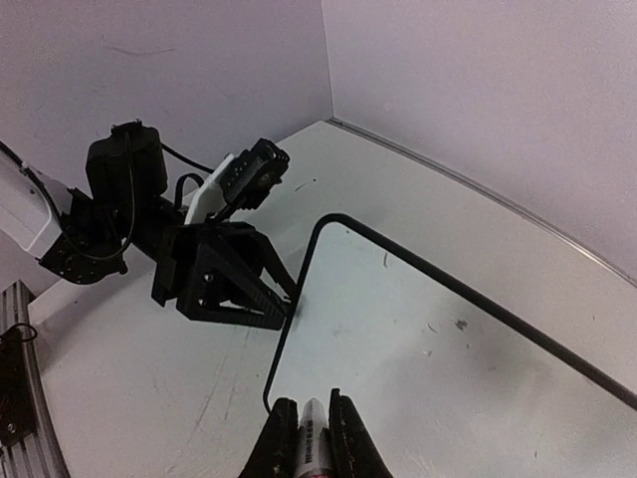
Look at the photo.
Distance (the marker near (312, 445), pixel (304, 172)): 561 mm
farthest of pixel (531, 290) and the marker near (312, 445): pixel (531, 290)
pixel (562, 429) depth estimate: 134 mm
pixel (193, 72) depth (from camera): 514 mm
